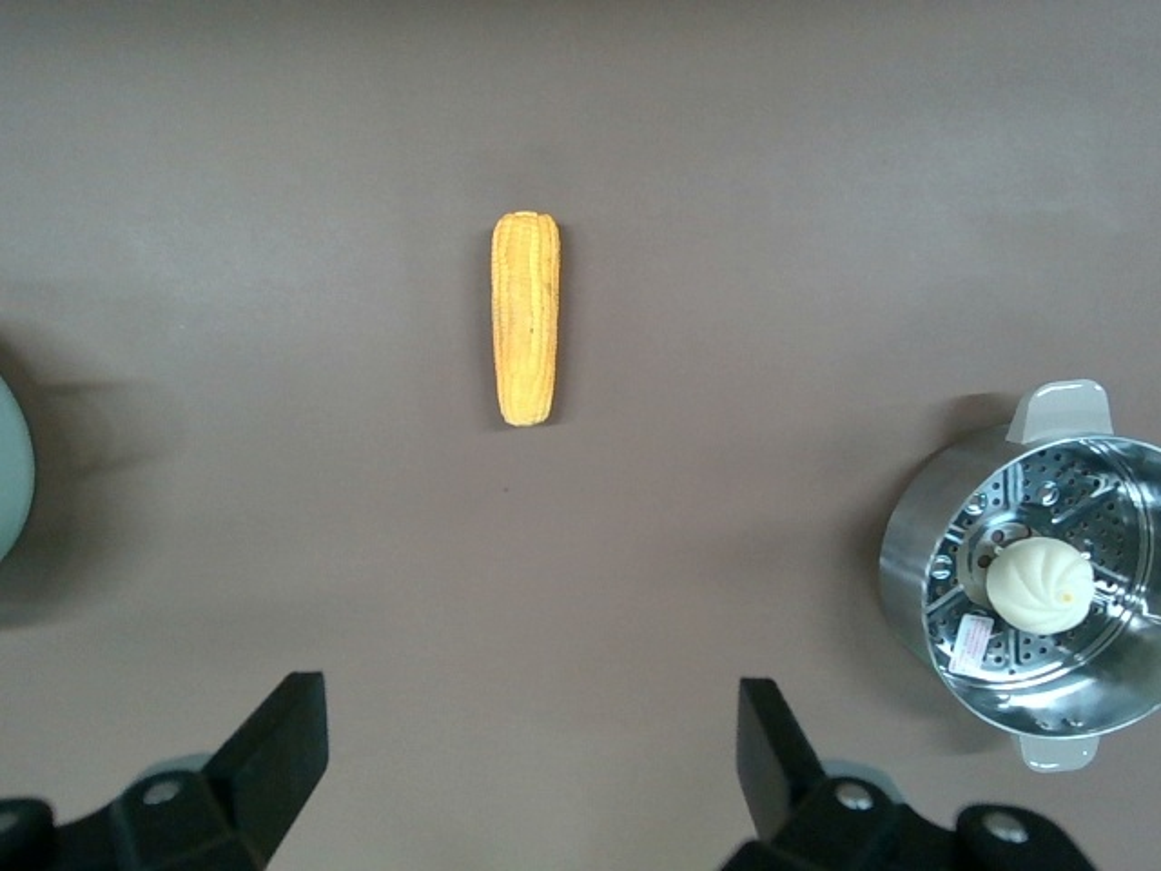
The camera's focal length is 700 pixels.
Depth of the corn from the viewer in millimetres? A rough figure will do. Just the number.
493
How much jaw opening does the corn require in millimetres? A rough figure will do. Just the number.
47
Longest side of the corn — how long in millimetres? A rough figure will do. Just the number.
152
